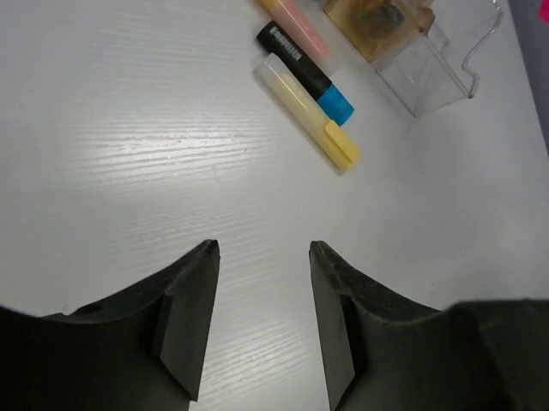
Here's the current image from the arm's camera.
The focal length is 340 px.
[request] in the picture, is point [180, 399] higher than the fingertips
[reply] No.
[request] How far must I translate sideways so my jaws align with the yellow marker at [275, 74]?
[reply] I'd say 0.6 cm right.
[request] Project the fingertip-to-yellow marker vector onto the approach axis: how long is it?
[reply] About 17.4 cm.
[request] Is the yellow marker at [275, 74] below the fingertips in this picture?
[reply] No.
